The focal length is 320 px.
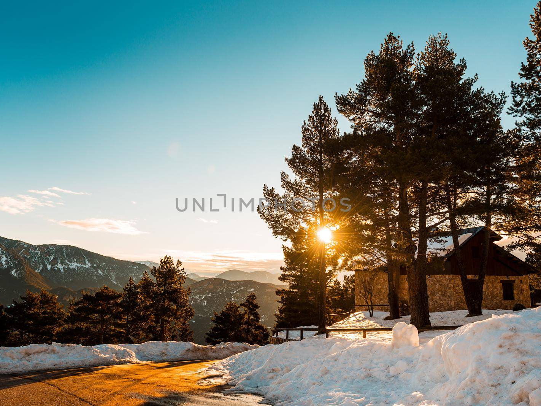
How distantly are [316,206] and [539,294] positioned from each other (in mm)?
42882

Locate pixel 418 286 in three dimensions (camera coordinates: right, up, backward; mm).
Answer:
(7276, -4116, -16219)

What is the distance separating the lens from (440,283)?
28.5 metres

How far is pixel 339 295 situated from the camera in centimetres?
5342

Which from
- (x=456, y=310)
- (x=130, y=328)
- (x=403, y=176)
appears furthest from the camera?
(x=130, y=328)

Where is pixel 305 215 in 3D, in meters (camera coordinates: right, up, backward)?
(2.10, -0.73, -19.45)

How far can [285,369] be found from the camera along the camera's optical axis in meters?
10.2

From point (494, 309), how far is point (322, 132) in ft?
59.4

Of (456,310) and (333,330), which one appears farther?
(456,310)

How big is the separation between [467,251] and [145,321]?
115 feet

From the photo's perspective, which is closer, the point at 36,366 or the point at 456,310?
the point at 36,366

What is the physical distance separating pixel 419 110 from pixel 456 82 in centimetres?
203

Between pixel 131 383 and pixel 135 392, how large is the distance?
146 cm

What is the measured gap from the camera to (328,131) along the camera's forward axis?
19.7 m

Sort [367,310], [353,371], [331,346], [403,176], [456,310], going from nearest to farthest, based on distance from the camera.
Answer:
[353,371], [331,346], [403,176], [456,310], [367,310]

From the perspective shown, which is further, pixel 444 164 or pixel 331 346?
pixel 444 164

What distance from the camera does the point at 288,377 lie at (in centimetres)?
928

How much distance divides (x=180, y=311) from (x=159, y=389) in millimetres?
29457

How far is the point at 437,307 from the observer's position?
92.5ft

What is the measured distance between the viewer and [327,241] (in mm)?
18453

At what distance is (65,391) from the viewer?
8272 mm

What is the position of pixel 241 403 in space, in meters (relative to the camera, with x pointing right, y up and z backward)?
(-0.68, -4.68, -7.56)

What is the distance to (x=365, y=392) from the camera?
701 cm
